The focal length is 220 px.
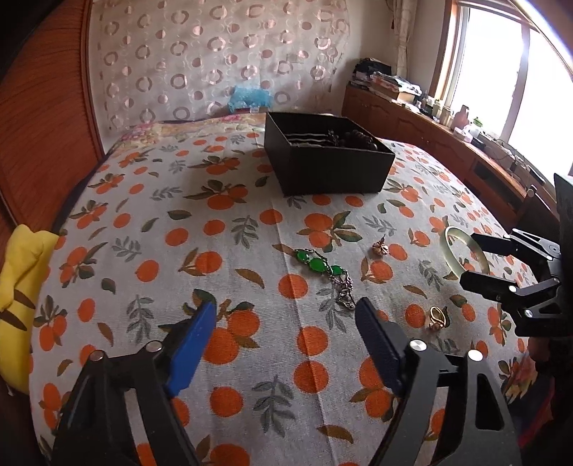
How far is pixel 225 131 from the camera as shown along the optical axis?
1.056 metres

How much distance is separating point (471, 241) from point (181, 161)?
14.47 inches

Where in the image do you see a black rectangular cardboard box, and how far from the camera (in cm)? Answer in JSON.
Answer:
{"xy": [328, 161], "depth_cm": 20.3}

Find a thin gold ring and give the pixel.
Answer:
(438, 318)

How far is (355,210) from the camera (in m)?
0.223

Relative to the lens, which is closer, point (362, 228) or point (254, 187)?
point (362, 228)

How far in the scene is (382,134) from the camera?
5.132 ft

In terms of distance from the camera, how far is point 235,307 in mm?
141

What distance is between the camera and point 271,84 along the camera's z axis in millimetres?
1636

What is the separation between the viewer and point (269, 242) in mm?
182

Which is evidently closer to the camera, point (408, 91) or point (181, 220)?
point (181, 220)

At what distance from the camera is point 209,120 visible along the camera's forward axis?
1.138 meters

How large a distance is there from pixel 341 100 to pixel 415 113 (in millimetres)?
961

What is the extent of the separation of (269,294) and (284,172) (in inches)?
4.91

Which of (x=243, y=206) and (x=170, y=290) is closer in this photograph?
(x=170, y=290)

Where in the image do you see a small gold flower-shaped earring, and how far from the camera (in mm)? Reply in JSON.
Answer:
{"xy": [380, 248], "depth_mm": 185}

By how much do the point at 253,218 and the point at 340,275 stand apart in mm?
92

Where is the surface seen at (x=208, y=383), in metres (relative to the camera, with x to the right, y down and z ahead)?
(-0.045, 0.081, 0.105)

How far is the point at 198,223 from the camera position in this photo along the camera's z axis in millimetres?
187

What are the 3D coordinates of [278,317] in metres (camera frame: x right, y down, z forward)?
(-0.005, 0.048, 0.140)
